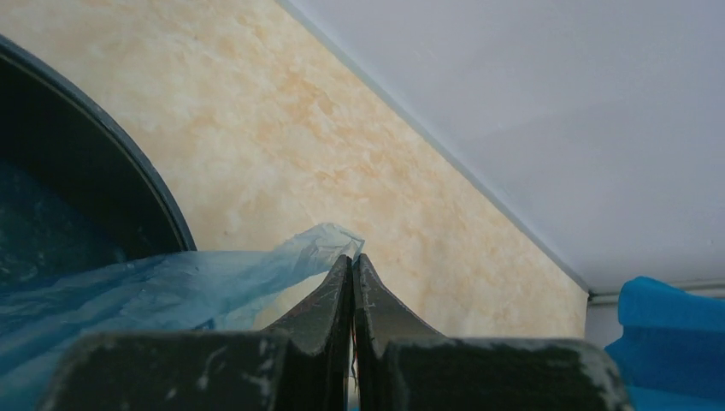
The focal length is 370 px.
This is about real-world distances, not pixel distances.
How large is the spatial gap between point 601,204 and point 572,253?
144 mm

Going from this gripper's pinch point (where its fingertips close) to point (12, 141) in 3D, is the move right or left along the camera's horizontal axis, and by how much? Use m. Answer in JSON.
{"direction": "left", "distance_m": 0.129}

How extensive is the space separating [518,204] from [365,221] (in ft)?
1.090

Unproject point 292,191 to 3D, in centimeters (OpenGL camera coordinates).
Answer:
(-8.3, 2.0, -43.8)

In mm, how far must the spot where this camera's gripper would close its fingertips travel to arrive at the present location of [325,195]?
318

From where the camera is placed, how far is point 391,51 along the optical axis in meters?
0.531

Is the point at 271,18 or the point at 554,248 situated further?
the point at 554,248

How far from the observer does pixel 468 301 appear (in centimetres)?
55.0

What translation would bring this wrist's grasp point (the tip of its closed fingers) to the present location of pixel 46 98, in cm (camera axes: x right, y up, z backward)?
(-9.8, 5.6, 3.1)

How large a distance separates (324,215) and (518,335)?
1.259 feet

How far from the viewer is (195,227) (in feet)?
1.206

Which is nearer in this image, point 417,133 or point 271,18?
point 271,18

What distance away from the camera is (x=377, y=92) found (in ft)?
1.854

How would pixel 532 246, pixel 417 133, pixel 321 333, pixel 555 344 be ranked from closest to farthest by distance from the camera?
pixel 555 344 → pixel 321 333 → pixel 417 133 → pixel 532 246

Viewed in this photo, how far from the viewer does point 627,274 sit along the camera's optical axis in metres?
0.701

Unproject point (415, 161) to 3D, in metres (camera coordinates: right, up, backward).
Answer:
(0.080, 0.071, -0.566)

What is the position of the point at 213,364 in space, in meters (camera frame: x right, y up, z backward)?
(-0.013, -0.014, -0.032)

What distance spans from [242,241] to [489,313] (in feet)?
1.281

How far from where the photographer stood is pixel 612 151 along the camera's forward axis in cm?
52.1

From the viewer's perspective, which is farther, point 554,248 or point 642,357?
point 554,248

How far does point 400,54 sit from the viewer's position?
1.736ft

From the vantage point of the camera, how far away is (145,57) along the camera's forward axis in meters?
0.383

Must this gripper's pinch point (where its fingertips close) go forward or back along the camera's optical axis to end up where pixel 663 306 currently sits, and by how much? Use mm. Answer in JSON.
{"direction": "forward", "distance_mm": 153}

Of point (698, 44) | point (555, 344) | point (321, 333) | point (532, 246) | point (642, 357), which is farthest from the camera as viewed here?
point (532, 246)

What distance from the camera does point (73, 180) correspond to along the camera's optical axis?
5.85 inches

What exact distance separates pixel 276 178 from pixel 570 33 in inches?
15.02

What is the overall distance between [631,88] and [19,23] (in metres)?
0.648
